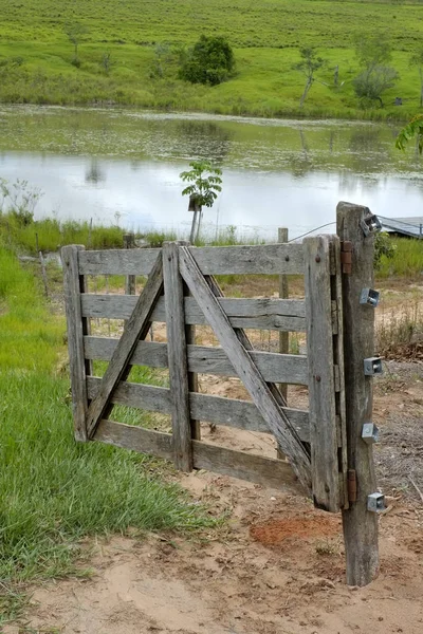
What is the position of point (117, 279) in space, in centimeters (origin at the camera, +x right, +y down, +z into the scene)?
(-155, -62, 1365)

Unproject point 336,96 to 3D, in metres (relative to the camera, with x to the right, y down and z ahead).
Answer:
(10.58, -18.61, 69.62)

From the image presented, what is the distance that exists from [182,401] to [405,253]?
12.6m

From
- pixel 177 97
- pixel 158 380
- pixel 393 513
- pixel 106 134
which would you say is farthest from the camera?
pixel 177 97

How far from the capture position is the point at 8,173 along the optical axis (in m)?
25.1

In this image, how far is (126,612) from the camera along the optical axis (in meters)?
3.93

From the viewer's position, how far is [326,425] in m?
3.79

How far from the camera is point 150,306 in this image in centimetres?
451

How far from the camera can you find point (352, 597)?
13.9ft

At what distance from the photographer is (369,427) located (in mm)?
3818

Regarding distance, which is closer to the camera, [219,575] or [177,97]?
[219,575]

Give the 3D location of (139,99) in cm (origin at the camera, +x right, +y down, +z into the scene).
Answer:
(-534, -1601, 6075)

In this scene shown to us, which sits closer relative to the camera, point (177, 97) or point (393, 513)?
point (393, 513)

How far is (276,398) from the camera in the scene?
158 inches

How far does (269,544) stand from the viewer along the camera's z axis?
16.1ft

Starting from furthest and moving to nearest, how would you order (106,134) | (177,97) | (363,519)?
(177,97) → (106,134) → (363,519)

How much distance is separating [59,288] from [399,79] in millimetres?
68015

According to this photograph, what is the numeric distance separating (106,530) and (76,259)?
1610 mm

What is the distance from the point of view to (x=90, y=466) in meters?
5.07

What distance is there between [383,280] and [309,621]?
11.6m

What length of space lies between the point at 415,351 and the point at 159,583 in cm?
513

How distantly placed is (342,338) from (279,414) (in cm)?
50

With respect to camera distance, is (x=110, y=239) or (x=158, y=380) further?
(x=110, y=239)
